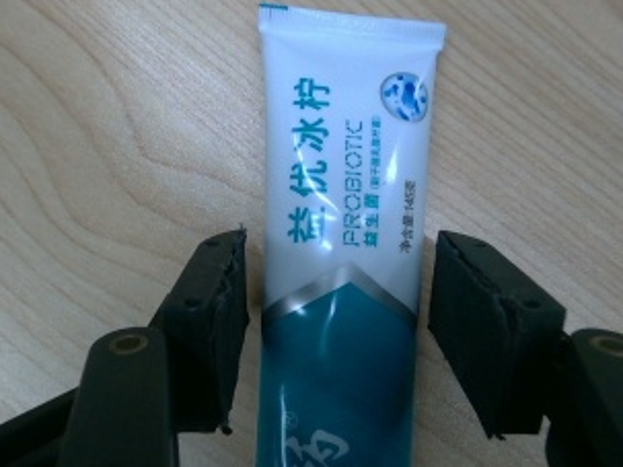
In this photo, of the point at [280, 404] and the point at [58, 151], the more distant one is the point at [58, 151].
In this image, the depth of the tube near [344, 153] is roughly 3.9 inches.
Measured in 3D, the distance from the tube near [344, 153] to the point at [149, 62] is 2.4 inches.
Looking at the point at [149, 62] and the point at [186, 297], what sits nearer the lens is the point at [186, 297].
